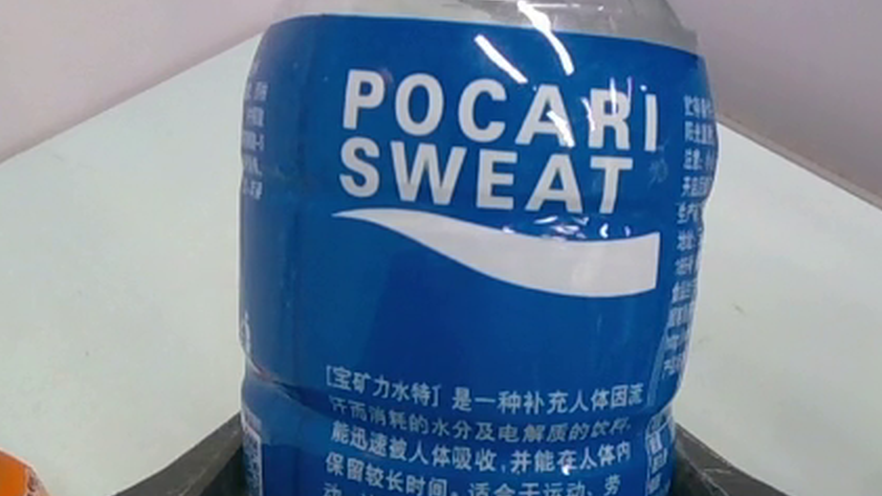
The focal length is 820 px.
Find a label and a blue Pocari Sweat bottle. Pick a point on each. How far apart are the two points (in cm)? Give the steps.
Label: pixel (470, 197), depth ≈ 8.6 cm
Blue Pocari Sweat bottle: pixel (480, 139), depth ≈ 8.4 cm
Gap in the image plane ≈ 0.6 cm
Depth gap = 8.6 − 8.4 = 0.2 cm
Distance = √(gap in the image plane² + depth gap²) = √(0.6² + 0.2²) = 0.6 cm
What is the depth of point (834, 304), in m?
0.577
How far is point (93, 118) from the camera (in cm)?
72.7
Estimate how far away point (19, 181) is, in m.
0.676
